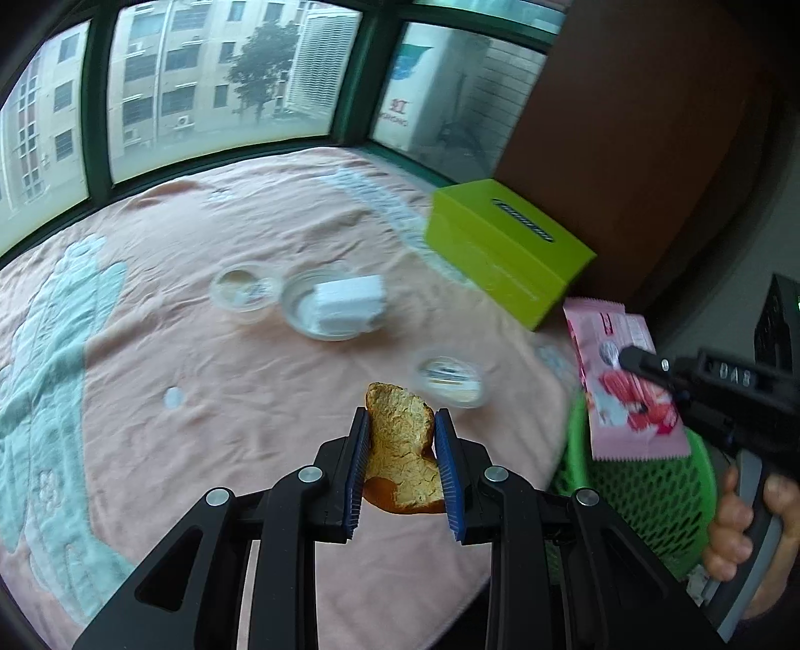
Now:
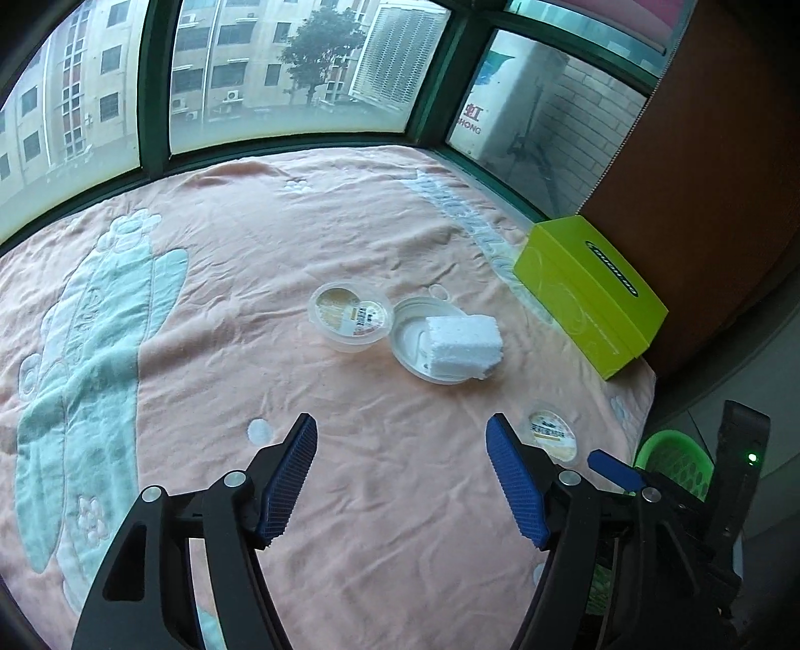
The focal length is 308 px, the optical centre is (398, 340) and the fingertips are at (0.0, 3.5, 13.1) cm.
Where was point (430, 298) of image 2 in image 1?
[329, 271]
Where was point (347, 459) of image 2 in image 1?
[243, 414]
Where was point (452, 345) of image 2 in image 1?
[336, 302]
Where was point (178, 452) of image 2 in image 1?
[112, 421]
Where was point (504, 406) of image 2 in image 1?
[402, 358]
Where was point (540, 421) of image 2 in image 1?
[437, 367]
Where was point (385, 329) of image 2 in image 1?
[273, 296]
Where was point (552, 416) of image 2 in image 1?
[453, 361]
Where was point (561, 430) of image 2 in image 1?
[464, 375]
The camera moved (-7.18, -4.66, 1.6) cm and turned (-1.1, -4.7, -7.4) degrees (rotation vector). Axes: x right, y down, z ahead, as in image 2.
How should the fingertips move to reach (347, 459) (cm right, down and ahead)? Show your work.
In image 1: (243, 414)
Lens distortion: too large to triangulate
Depth: about 20.7 cm
Right of the camera: about -3.6 cm
Down from the camera: about 8.6 cm
From the fingertips = (right, down, depth) - fingertips = (-3.6, 8.6, 20.7) - (0.0, 3.5, 13.1) = (-3.6, 5.1, 7.6) cm
If I closed now, would that point be between the fingertips? no
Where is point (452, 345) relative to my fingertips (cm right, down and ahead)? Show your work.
In image 1: (336, 302)
Lens distortion: small
Corrected for the turn = (336, 302) rotated by (1.1, 4.7, 7.4) degrees = (367, 291)
Shift in x = 367 - 452 = -85 px
Pixels from centre = 367 - 398 = -31 px
Depth = (focal length * move right - pixels from centre * move ahead) / shift = (308 * (-7.18) - (-31) * 1.6) / (-85) = (-2211.44 - (-49.6)) / (-85) = -2161.84 / (-85) = 25.4 cm
Right of the camera = (x - centre x) * depth / focal length = (452 - 398) * 25.4 / 308 = 4.5 cm
Down from the camera = (y - centre y) * depth / focal length = (345 - 340) * 25.4 / 308 = 0.4 cm
From the fingertips = (right, down, depth) - fingertips = (4.5, 0.4, 25.4) - (0.0, 3.5, 13.1) = (4.5, -3.1, 12.3) cm
If I closed now, would that point be between the fingertips? no
